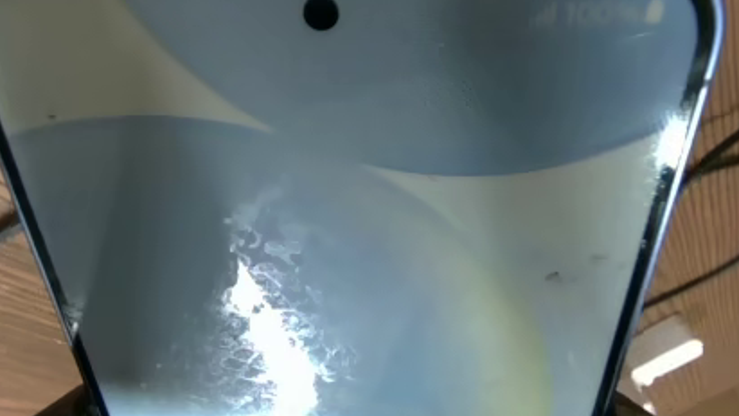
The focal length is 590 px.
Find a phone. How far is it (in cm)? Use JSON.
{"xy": [342, 144], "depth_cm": 6.3}
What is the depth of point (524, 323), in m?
0.075
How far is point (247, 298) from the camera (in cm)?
7.4
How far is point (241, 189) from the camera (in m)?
0.066
